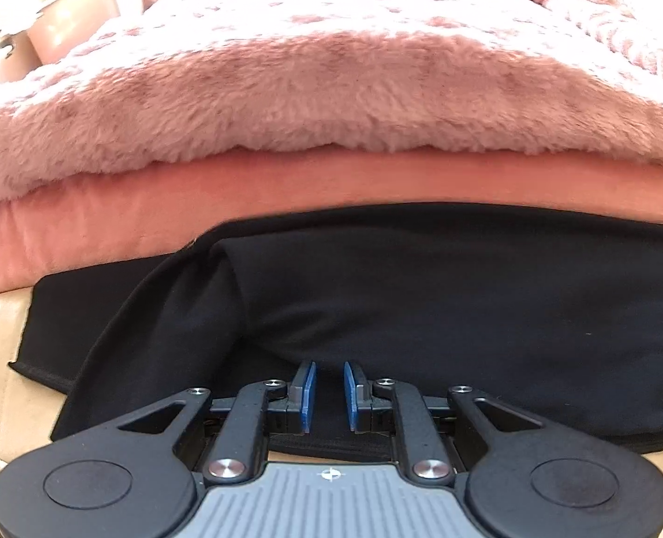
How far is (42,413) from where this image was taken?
182 mm

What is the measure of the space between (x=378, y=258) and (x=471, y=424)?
161 mm

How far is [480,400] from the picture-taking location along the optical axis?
0.088m

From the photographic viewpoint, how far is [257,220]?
0.237 meters

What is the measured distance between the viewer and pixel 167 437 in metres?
0.065

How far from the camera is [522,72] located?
228 millimetres

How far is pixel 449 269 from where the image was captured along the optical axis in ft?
0.748

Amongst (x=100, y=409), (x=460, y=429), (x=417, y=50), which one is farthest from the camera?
(x=417, y=50)

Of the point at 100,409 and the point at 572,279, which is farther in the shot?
the point at 572,279

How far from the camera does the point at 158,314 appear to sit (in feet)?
0.680

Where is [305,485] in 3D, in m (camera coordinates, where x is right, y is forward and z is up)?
(-0.005, 0.055, -0.039)

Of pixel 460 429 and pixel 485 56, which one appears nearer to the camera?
pixel 460 429

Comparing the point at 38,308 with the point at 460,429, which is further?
the point at 38,308

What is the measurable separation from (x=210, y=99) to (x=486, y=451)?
263mm

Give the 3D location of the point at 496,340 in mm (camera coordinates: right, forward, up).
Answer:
(104, 198, -44)

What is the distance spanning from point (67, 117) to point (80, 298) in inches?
6.19

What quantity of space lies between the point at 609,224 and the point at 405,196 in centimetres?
20.4

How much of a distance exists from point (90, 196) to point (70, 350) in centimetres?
13.6

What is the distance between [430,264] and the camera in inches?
9.00

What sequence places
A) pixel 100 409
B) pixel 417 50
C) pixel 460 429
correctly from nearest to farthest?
pixel 460 429
pixel 100 409
pixel 417 50

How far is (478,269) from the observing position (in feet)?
0.751

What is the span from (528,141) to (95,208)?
0.385 metres

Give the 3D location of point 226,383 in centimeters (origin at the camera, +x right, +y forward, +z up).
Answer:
(-6.2, 19.1, -6.7)
